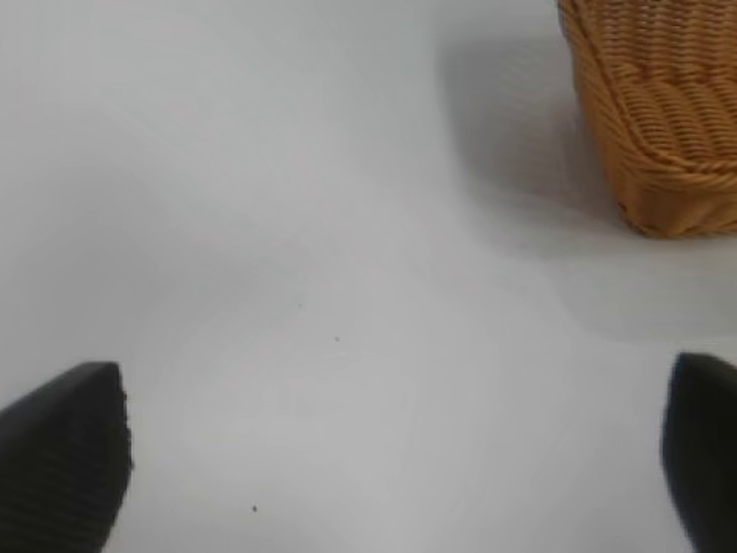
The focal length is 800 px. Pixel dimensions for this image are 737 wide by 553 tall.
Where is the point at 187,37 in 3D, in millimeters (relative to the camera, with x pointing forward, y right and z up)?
(590, -133, 176)

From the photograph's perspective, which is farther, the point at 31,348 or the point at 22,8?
the point at 22,8

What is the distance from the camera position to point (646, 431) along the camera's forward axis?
39.9 cm

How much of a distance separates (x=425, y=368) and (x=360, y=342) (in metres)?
0.038

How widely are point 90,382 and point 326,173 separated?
0.403 meters

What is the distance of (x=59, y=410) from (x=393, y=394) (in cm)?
31.6

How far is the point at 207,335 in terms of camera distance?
435 millimetres

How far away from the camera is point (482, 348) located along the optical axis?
42.9cm

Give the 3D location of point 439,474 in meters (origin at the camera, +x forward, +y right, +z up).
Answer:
(0.386, 0.034, -0.095)

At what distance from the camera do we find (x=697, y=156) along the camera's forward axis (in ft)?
1.628

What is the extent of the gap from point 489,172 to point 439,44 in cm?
13.5

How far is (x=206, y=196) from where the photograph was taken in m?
0.495

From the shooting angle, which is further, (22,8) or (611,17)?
(22,8)

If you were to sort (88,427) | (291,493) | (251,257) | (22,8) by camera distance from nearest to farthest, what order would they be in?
(88,427), (291,493), (251,257), (22,8)

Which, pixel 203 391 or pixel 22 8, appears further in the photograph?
pixel 22 8

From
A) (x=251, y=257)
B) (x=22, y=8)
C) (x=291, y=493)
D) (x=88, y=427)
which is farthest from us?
(x=22, y=8)

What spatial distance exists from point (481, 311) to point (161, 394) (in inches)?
6.89

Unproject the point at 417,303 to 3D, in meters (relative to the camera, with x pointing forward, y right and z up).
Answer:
(0.447, 0.028, -0.015)

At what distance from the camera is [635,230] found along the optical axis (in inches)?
18.81

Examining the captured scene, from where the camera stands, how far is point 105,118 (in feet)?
1.764

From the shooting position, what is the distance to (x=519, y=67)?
57.1 centimetres

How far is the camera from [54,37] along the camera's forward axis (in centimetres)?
58.9

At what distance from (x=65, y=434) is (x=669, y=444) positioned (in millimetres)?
87
